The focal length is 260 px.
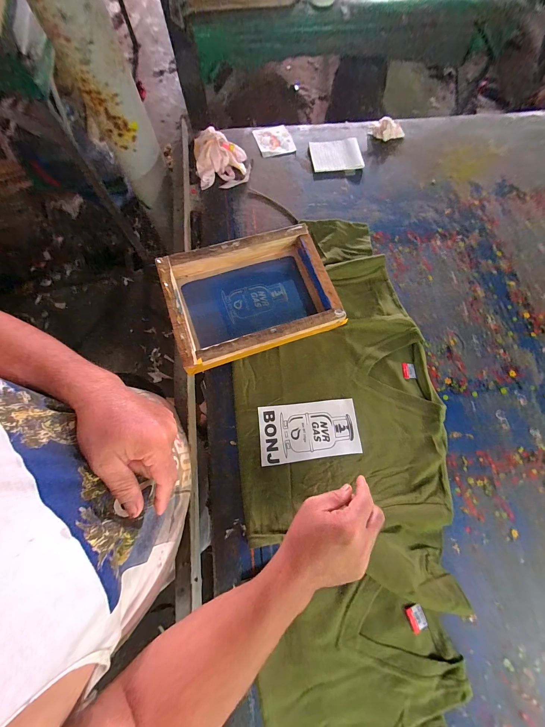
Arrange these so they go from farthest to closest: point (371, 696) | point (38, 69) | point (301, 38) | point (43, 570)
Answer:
point (301, 38) > point (38, 69) > point (371, 696) > point (43, 570)

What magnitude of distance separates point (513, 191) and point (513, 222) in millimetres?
95

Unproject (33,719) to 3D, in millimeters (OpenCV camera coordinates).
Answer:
(-140, 208, 153)

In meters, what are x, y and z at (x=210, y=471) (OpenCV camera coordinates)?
(-0.111, 0.192, 0.467)

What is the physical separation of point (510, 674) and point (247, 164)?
1.03m

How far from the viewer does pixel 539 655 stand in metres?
0.38

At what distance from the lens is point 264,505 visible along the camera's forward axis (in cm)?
43.3

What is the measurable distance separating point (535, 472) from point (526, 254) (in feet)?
1.52

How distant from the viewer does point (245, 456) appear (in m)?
0.46

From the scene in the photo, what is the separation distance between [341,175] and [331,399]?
1.836ft

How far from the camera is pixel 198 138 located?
0.60 metres

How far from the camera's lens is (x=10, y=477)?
0.670ft

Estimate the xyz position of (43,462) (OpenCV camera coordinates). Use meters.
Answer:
(-0.204, 0.088, 0.233)

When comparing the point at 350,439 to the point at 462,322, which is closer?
the point at 350,439

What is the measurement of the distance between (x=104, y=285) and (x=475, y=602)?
1900 millimetres

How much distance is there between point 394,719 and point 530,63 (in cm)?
258.8

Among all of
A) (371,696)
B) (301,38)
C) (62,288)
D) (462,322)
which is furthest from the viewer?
(62,288)

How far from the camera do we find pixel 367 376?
49.4 centimetres

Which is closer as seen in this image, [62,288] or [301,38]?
[301,38]

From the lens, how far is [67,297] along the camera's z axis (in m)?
1.53

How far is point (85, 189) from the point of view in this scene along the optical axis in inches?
54.45

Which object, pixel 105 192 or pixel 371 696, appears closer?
pixel 371 696

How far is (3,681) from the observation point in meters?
0.15
